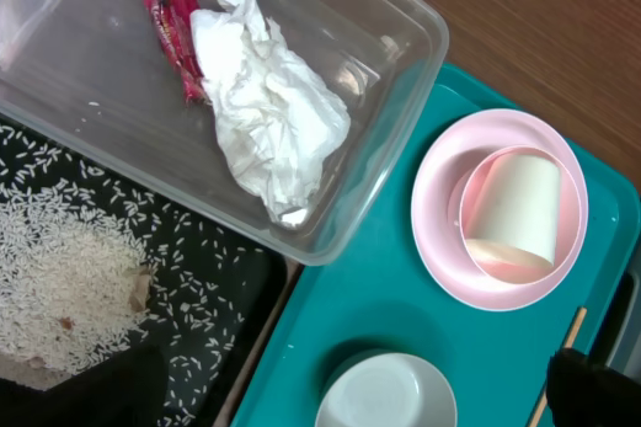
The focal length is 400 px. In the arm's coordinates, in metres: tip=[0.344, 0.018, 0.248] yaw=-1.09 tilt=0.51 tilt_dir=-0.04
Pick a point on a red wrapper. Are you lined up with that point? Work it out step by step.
Red wrapper: pixel (174, 42)
Going straight down, the gripper lands at: (279, 256)
Gap right in the picture ≈ -0.076 m
Gap up in the picture ≈ 0.155 m
Picture right, in the arm's axes = (cos(yaw), sin(yaw)) = (cos(-1.09), sin(-1.09)) = (0.462, -0.887)
Picture up, in the arm's axes = (-sin(yaw), cos(yaw)) = (0.887, 0.462)
Move = gap right × picture right + gap up × picture up = -0.076 × (0.462, -0.887) + 0.155 × (0.887, 0.462) = (0.102, 0.139) m
Target = tip + move = (0.344, 0.018) + (0.102, 0.139) = (0.446, 0.157) m
Distance to move = √(0.102² + 0.139²) = 0.172 m
Lined up (within 0.02 m)? 0.172 ≥ 0.02, so no
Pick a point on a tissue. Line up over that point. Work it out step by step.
Tissue: pixel (282, 118)
Going straight down, the gripper lands at: (279, 256)
Gap right in the picture ≈ -0.001 m
Gap up in the picture ≈ 0.106 m
Picture right, in the arm's axes = (cos(yaw), sin(yaw)) = (cos(-1.09), sin(-1.09)) = (0.462, -0.887)
Picture up, in the arm's axes = (-sin(yaw), cos(yaw)) = (0.887, 0.462)
Move = gap right × picture right + gap up × picture up = -0.001 × (0.462, -0.887) + 0.106 × (0.887, 0.462) = (0.094, 0.050) m
Target = tip + move = (0.344, 0.018) + (0.094, 0.050) = (0.438, 0.068) m
Distance to move = √(0.094² + 0.050²) = 0.106 m
Lined up before the move (within 0.02 m)? 0.106 ≥ 0.02, so no
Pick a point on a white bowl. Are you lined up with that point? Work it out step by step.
White bowl: pixel (389, 401)
Going straight down, the gripper lands at: (279, 256)
Gap right in the picture ≈ 0.101 m
Gap up in the picture ≈ -0.136 m
Picture right, in the arm's axes = (cos(yaw), sin(yaw)) = (cos(-1.09), sin(-1.09)) = (0.462, -0.887)
Picture up, in the arm's axes = (-sin(yaw), cos(yaw)) = (0.887, 0.462)
Move = gap right × picture right + gap up × picture up = 0.101 × (0.462, -0.887) + (-0.136) × (0.887, 0.462) = (-0.074, -0.152) m
Target = tip + move = (0.344, 0.018) + (-0.074, -0.152) = (0.270, -0.134) m
Distance to move = √((-0.074)² + (-0.152)²) = 0.169 m
Lined up (within 0.02 m)? 0.169 ≥ 0.02, so no
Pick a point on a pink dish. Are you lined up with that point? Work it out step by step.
Pink dish: pixel (493, 129)
Going straight down, the gripper lands at: (279, 256)
Gap right in the picture ≈ 0.198 m
Gap up in the picture ≈ 0.118 m
Picture right, in the arm's axes = (cos(yaw), sin(yaw)) = (cos(-1.09), sin(-1.09)) = (0.462, -0.887)
Picture up, in the arm's axes = (-sin(yaw), cos(yaw)) = (0.887, 0.462)
Move = gap right × picture right + gap up × picture up = 0.198 × (0.462, -0.887) + 0.118 × (0.887, 0.462) = (0.196, -0.121) m
Target = tip + move = (0.344, 0.018) + (0.196, -0.121) = (0.540, -0.103) m
Distance to move = √(0.196² + (-0.121)²) = 0.230 m
Lined up (within 0.02 m)? 0.230 ≥ 0.02, so no
